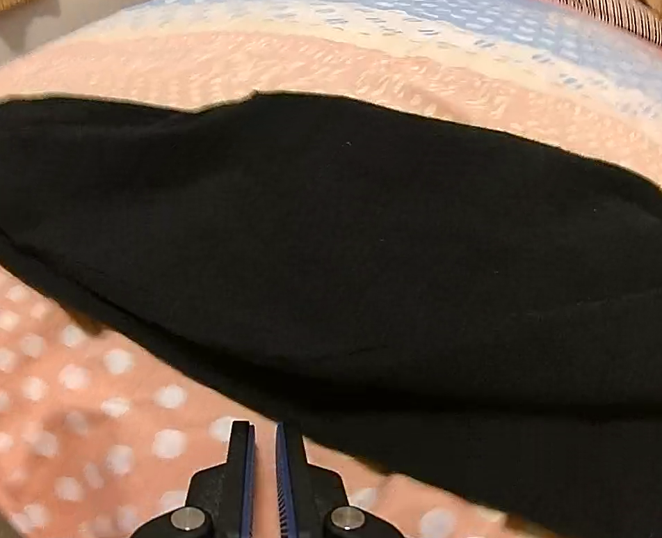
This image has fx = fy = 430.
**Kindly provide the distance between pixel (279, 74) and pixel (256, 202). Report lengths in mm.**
approx. 218 mm

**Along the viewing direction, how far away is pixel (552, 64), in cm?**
approx. 43.2 cm

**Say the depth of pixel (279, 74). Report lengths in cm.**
approx. 34.2 cm

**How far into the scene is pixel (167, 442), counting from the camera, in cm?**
approx. 11.7 cm

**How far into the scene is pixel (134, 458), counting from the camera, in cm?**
approx. 11.3 cm

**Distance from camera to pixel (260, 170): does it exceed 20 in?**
no

